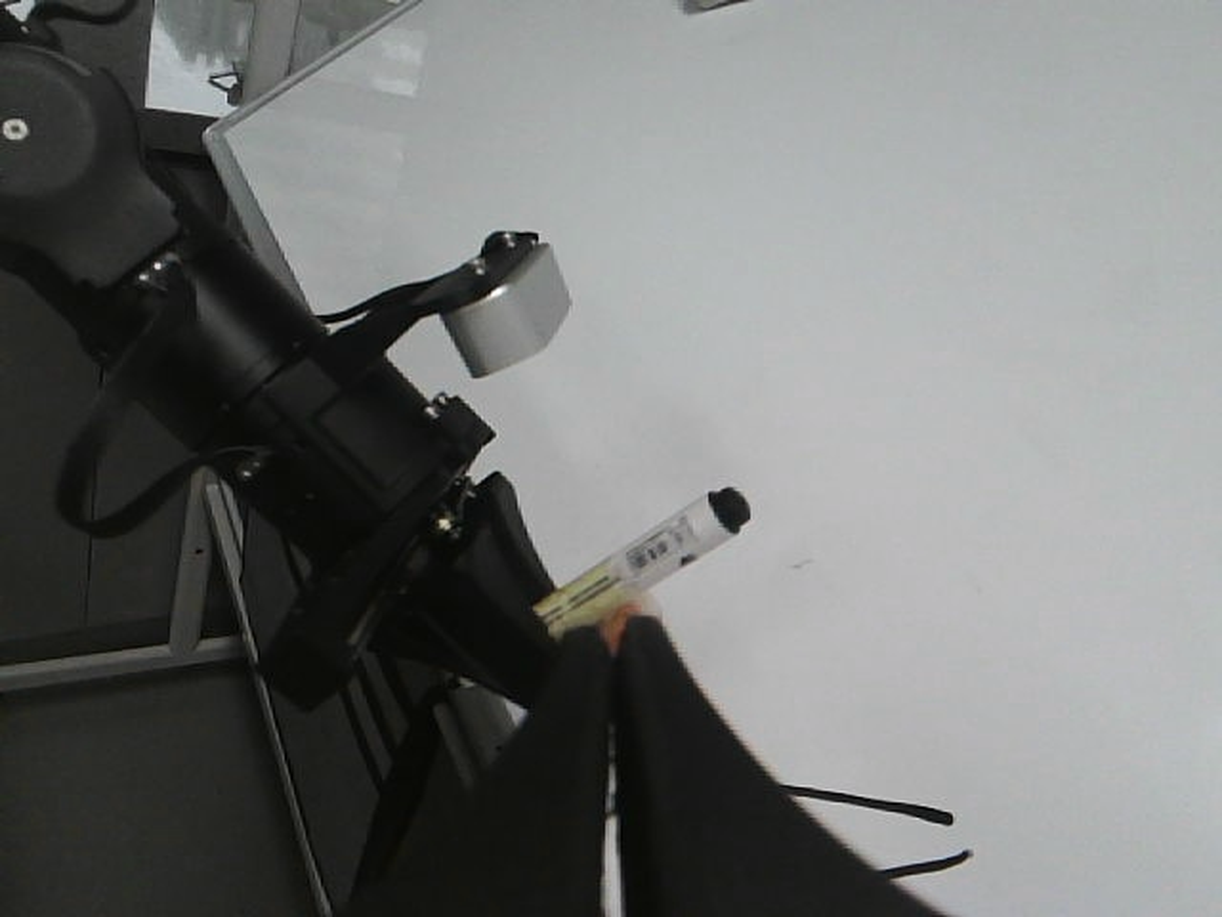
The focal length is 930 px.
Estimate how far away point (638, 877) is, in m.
0.082
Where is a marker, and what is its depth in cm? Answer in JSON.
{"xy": [707, 524], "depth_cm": 29.8}
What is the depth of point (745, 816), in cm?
7.2
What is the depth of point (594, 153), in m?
0.644
